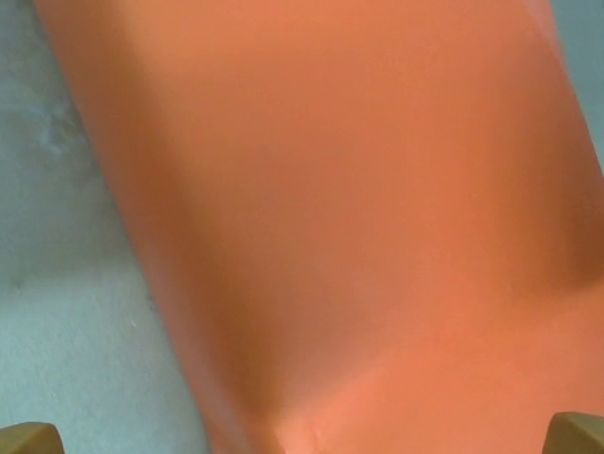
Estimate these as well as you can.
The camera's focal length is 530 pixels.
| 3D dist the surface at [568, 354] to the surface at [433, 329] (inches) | 2.2 |
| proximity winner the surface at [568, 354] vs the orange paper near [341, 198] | orange paper near [341, 198] |
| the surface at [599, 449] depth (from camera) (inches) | 3.0 |
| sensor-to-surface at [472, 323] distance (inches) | 6.0 |
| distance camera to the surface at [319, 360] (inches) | 5.1 |
